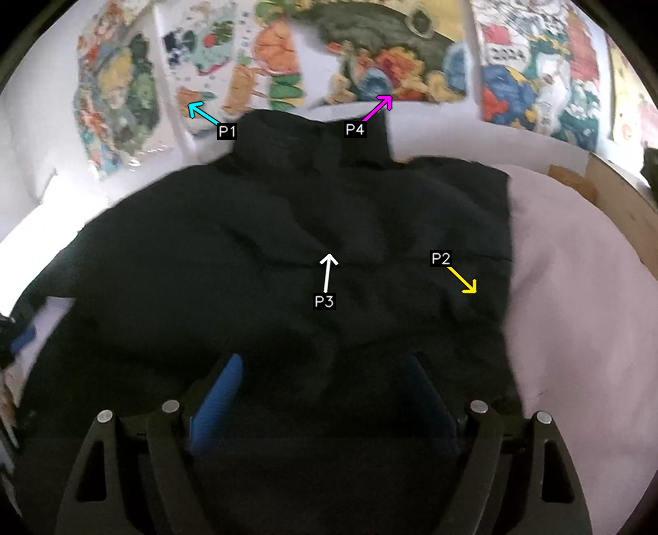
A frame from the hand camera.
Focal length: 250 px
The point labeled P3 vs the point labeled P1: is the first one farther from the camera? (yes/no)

No

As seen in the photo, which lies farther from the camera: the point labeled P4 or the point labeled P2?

The more distant is the point labeled P4.

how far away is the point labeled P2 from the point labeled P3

10.8 centimetres or so.

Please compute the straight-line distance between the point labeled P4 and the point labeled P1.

Estimated: 37.3 centimetres.

